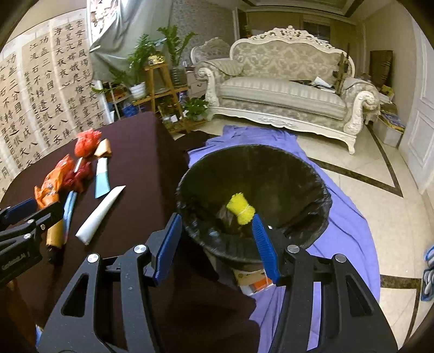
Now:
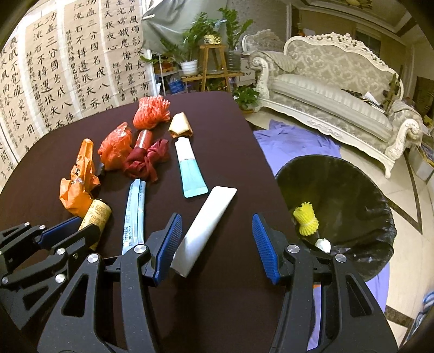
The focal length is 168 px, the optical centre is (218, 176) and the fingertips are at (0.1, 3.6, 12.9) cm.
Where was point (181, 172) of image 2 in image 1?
[96, 182]
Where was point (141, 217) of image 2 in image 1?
[69, 216]
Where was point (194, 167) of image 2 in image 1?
[104, 177]
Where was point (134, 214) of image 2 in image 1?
[67, 213]
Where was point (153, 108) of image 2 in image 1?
[85, 140]
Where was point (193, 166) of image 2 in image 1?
[104, 176]
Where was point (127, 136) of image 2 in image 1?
[67, 164]
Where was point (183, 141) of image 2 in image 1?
[101, 160]
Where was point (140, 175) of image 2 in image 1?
[72, 188]
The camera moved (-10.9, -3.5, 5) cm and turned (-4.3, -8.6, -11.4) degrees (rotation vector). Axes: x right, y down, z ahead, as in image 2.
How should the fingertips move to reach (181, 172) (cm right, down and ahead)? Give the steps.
Match in image 1: (96, 182)
Lens distortion: too large to triangulate
Depth ≈ 18.0 cm
Right of the camera = (x − centre x) × depth / focal length = (181 − 218) × 18.0 / 168 = -4.0 cm
Down from the camera = (y − centre y) × depth / focal length = (172 − 176) × 18.0 / 168 = -0.4 cm
Offset = (right, down, depth) − fingertips = (-4.0, -0.4, 18.0) − (0.1, 3.6, 12.9) = (-4.1, -4.0, 5.1) cm
If I closed now, would that point be between the fingertips? no
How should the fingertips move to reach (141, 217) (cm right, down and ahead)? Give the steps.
Match in image 1: (69, 216)
Lens distortion: large, but it mostly cancels out here
With the camera's turn undone = (69, 216) rotated by (4.3, 8.6, 11.4) degrees = (107, 175)
Parallax in y = 175 − 217 = -42 px
Pixels from centre = 175 − 176 = -1 px
Depth = (focal length × move down − pixels from centre × move ahead) / parallax = (168 × (-3.5) − (-1) × 5) / (-42) = (-588 − (-5)) / (-42) = -583 / (-42) = 13.9 cm
Right of the camera ≈ -7.0 cm
Down from the camera ≈ 3.8 cm
Offset = (right, down, depth) − fingertips = (-7.0, 3.8, 13.9) − (0.1, 3.6, 12.9) = (-7.1, 0.2, 1.0) cm
If I closed now, would that point be between the fingertips? no
